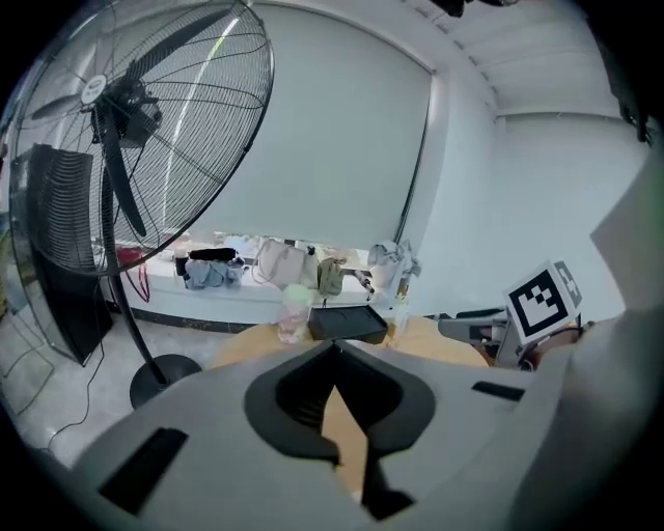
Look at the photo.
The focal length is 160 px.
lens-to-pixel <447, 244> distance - 47 inches
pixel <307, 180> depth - 36 inches
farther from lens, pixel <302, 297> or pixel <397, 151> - Pixel <397, 151>
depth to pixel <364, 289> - 43 inches
